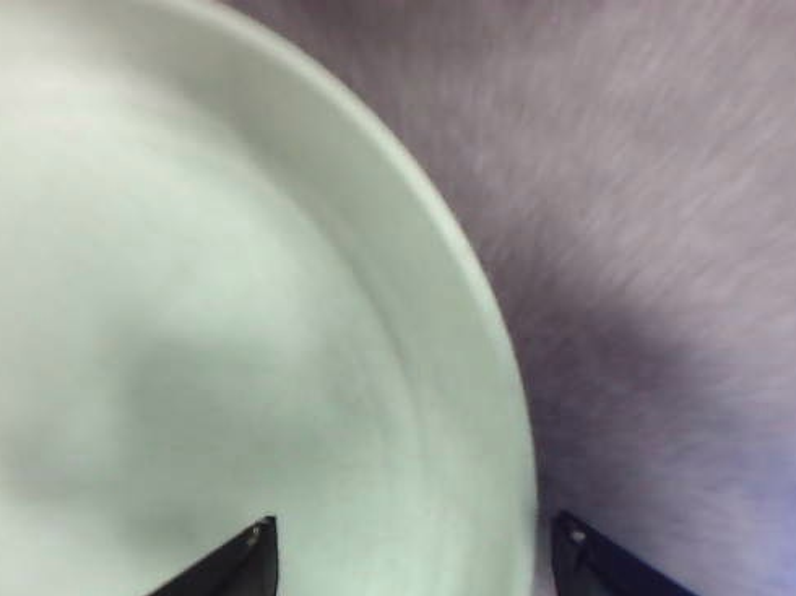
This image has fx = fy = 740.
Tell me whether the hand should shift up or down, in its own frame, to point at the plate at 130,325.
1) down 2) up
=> 2) up
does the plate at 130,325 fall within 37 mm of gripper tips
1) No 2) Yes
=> 1) No
